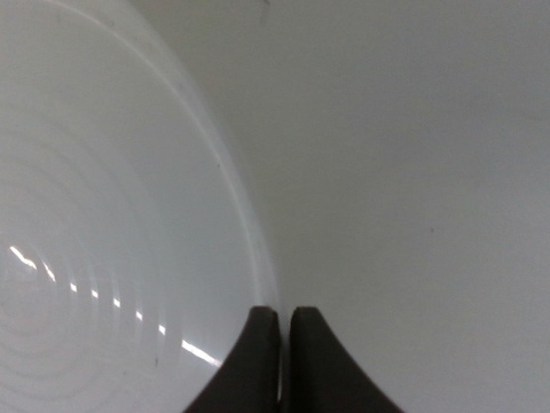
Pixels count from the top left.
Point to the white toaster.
not visible
